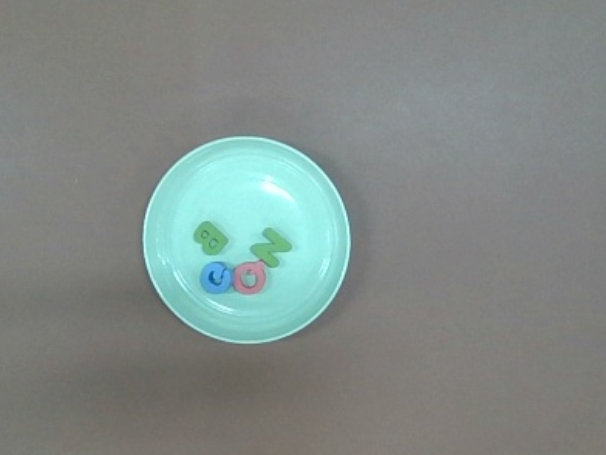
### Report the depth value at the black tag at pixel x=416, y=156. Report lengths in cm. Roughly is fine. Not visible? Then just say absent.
absent

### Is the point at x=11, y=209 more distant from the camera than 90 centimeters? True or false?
false

